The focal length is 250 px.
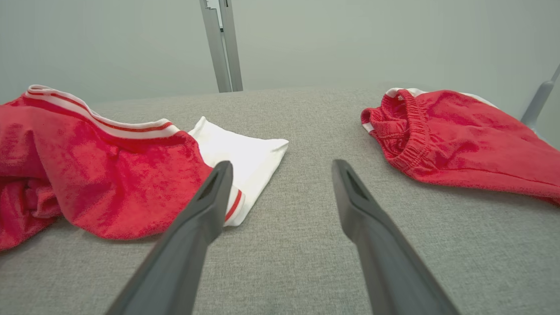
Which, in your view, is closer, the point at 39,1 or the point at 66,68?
the point at 39,1

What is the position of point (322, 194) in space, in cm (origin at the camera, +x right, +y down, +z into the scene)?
(3.9, 3.3, 22.9)

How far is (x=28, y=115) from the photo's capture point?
17.2 centimetres

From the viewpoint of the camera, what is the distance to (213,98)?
0.418 meters

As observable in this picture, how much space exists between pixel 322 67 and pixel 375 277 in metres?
0.712

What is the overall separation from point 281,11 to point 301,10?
0.050 m

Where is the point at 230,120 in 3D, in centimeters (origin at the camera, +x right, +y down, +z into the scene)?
(-6.8, -5.1, 33.6)

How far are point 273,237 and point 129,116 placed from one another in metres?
0.302

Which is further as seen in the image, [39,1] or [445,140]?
[39,1]

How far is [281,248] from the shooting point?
7.50 inches

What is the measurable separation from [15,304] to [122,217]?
9.0 cm

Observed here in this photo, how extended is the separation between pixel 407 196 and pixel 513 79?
83.6cm

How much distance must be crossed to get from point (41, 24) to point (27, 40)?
7.5 centimetres

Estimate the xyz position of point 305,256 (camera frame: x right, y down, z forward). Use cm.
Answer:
(1.9, 7.3, 18.6)

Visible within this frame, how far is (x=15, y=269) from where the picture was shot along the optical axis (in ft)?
0.585

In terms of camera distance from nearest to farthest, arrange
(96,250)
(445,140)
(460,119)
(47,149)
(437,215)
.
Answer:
(47,149)
(96,250)
(437,215)
(445,140)
(460,119)

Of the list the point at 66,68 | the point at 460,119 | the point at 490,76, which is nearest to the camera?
the point at 460,119

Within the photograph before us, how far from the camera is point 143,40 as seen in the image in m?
0.631

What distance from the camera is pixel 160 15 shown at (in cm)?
59.8

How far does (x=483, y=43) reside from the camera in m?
0.675

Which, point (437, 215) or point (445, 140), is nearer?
point (437, 215)

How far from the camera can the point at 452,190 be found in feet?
0.759

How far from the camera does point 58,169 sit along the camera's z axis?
6.76 inches
